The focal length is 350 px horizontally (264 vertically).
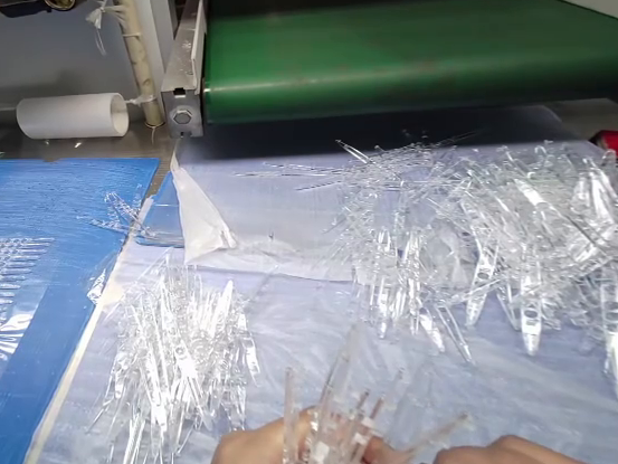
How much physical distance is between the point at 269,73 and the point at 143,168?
8.76 inches

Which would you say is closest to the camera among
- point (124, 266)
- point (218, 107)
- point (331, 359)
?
point (331, 359)

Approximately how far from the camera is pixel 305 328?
0.31 metres

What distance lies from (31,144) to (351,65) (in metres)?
0.47

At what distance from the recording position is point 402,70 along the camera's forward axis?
15.80 inches

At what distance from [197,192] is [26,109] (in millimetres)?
356

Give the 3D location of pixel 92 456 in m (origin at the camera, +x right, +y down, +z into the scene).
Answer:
(-0.137, 0.200, 0.210)

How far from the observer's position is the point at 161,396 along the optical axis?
22.9 centimetres

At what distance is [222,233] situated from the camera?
0.36 meters

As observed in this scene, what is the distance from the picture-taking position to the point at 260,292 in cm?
32.9

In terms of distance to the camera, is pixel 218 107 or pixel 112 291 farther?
pixel 218 107

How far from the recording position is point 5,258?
305 mm

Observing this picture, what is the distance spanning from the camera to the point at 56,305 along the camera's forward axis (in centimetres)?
28.3

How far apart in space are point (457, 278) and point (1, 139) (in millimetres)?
683

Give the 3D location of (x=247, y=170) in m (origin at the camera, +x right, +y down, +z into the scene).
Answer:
(-0.077, -0.106, 0.464)

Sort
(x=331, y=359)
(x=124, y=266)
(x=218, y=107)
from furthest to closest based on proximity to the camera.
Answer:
(x=218, y=107) > (x=124, y=266) > (x=331, y=359)

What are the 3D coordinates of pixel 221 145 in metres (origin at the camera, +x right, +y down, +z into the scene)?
(-0.121, -0.168, 0.505)

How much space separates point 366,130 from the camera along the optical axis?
0.56 m

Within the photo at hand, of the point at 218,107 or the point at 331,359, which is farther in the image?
the point at 218,107

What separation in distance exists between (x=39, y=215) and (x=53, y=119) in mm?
228

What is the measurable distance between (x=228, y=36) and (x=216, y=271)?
399 millimetres

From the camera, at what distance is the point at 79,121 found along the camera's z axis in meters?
0.45

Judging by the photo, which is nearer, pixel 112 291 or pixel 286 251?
pixel 112 291
